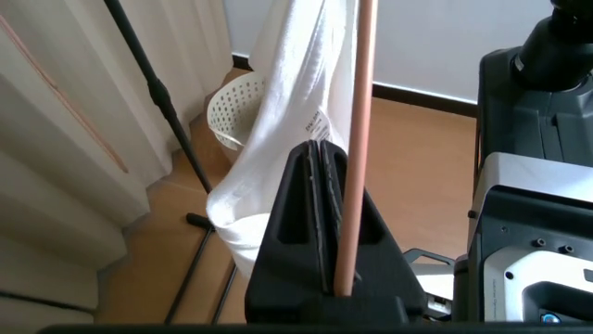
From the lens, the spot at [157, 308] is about 113 cm away.
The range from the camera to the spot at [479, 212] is 37 cm.
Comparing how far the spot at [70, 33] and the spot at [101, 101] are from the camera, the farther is the spot at [101, 101].
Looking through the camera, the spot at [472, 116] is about 160 cm away.
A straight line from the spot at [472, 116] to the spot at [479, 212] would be 147 cm long.
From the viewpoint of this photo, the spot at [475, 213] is 38 cm away.
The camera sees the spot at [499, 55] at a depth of 46 cm.
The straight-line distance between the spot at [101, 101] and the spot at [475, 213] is 100 cm.
